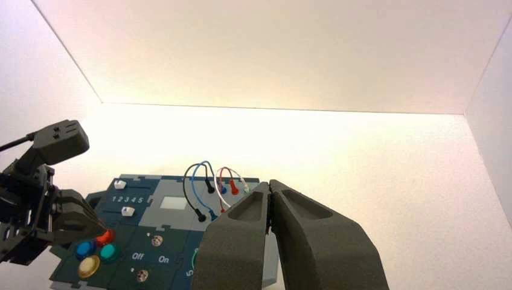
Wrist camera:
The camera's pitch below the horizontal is 45°.
